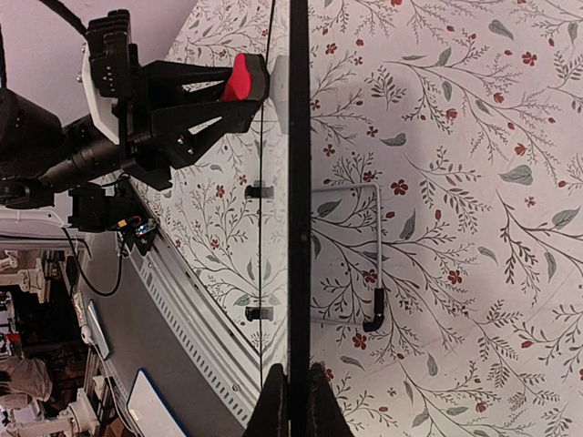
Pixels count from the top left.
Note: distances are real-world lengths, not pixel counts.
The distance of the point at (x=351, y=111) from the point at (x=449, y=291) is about 0.219 m.
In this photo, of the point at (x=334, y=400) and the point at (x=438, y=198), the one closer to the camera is the point at (x=334, y=400).
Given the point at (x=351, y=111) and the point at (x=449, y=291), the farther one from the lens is the point at (x=351, y=111).
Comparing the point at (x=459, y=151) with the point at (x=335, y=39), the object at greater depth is the point at (x=335, y=39).
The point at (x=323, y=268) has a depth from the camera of 0.343 m.
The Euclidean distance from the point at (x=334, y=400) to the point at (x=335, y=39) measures 0.390 m.
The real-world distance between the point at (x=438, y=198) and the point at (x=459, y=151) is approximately 0.051 m.
